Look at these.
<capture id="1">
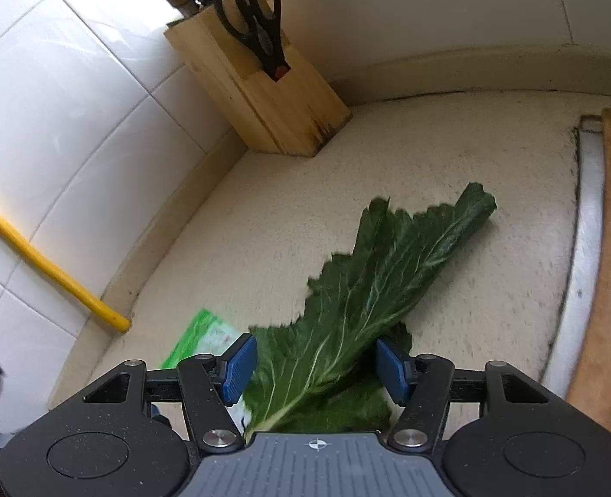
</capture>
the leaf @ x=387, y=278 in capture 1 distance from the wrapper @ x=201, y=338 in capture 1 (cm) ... 16.1
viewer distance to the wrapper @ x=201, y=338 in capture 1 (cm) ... 23.4
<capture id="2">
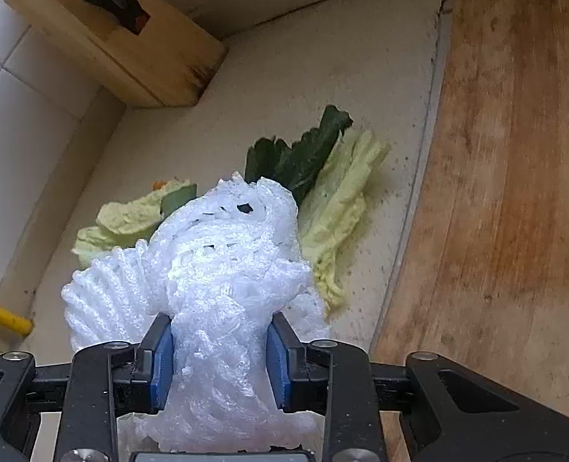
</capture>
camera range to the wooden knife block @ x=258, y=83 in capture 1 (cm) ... 29.6
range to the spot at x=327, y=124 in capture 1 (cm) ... 33.7
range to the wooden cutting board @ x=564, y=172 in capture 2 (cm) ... 15.3
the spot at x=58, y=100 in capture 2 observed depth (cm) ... 48.0
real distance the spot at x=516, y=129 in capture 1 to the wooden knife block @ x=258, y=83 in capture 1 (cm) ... 24.2
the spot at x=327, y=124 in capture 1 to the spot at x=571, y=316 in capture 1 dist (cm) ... 30.0
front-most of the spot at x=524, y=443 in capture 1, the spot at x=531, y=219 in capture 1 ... spot at x=524, y=443 in capture 1
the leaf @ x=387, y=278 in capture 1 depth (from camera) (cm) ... 13.8
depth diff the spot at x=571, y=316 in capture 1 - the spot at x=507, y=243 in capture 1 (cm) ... -4.9
